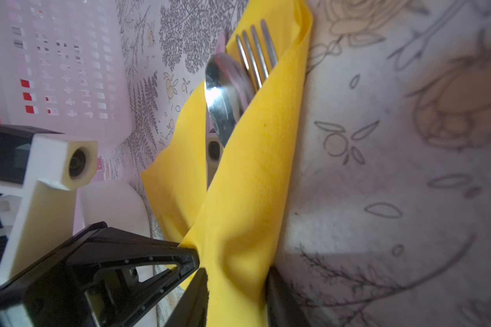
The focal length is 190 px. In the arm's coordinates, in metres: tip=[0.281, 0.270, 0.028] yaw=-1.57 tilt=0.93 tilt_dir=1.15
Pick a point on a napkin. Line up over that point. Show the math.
Napkin: pixel (239, 214)
Where the gripper would land: (236, 279)
Error right in the image ≈ 0.004 m
Error up in the image ≈ 0.033 m
Image right, in the arm's axes = (cos(yaw), sin(yaw)) = (cos(-1.57), sin(-1.57)) = (0.001, -1.000)
Image up, in the arm's axes = (-sin(yaw), cos(yaw)) = (1.000, 0.001)
Move = error right · image right + error up · image up = 0.004 · (0.001, -1.000) + 0.033 · (1.000, 0.001) = (0.033, -0.004) m
Target = tip + move = (0.281, 0.270) + (0.033, -0.004) = (0.314, 0.266) m
Distance to move = √(0.033² + (-0.004)²) = 0.033 m
Already lined up (within 0.02 m)? 0.033 ≥ 0.02, so no
